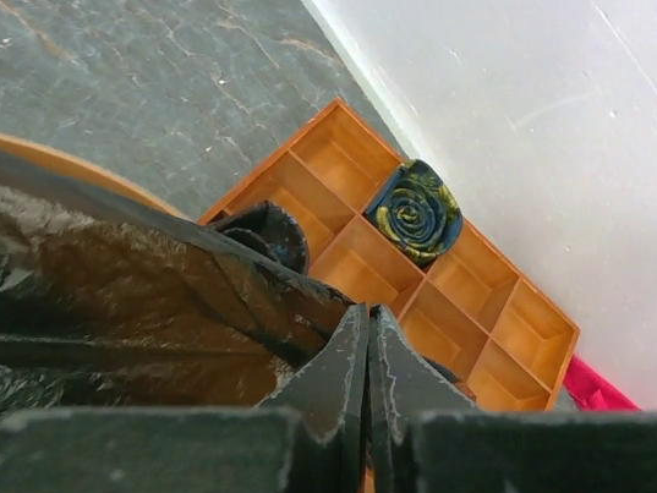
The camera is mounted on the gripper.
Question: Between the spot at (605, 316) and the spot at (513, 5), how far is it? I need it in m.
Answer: 0.315

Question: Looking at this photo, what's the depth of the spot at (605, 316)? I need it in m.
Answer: 0.516

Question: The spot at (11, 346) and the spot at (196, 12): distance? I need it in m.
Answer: 0.468

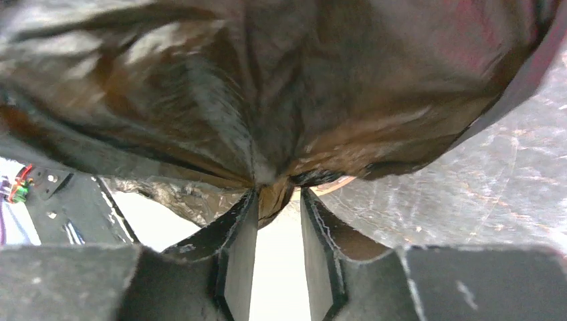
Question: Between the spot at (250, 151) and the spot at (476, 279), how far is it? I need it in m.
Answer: 0.090

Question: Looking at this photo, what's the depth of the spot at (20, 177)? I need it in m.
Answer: 0.444

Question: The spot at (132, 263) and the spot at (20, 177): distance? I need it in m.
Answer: 0.566

